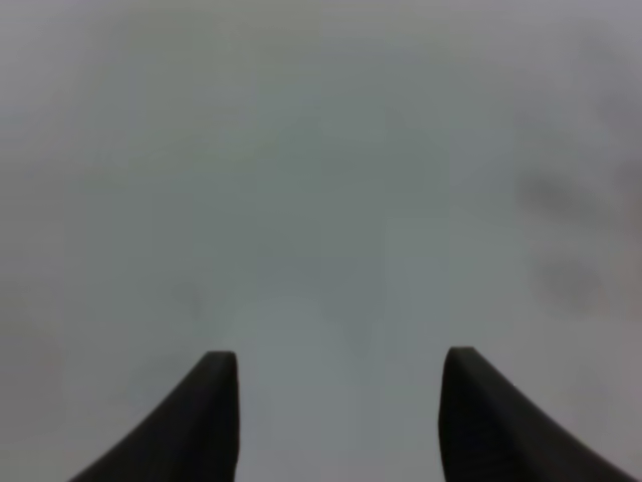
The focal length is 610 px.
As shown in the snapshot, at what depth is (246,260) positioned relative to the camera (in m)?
0.206

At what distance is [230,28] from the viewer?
24.5 cm

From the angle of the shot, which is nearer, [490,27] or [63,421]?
[63,421]

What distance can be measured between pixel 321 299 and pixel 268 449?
0.049 m

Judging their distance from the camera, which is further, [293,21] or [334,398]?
[293,21]

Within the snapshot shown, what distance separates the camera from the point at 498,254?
0.209 metres

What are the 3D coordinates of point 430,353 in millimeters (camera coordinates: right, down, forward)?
(35, 37, 193)

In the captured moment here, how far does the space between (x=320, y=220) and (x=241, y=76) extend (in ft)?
0.224

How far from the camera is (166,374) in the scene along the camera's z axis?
0.189m

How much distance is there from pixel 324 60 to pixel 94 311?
12.7cm

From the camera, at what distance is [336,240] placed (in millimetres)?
210

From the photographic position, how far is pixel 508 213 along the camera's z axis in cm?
21.6

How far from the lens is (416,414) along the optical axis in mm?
185

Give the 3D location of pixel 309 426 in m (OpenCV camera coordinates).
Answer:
(-0.003, 0.056, 0.182)

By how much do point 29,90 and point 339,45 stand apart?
120 millimetres

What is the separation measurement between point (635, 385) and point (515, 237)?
5.9cm

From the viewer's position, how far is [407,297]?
0.201 m

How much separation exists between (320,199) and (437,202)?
0.041m

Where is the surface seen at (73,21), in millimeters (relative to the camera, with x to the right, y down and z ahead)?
(-97, -86, 245)

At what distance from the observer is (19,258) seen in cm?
20.5
